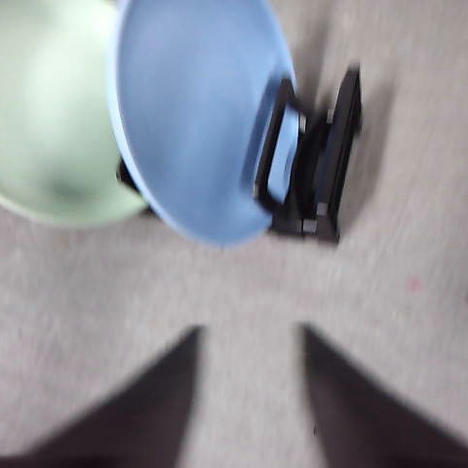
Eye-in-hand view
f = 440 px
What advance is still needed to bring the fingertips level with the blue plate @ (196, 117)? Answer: around 21.1cm
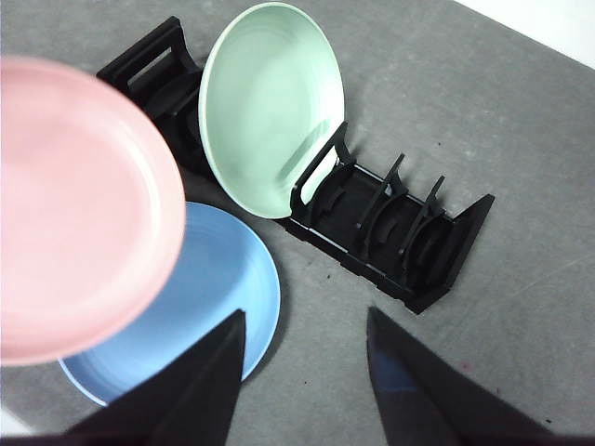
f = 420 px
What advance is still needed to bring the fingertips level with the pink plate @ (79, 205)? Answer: around 18.9cm
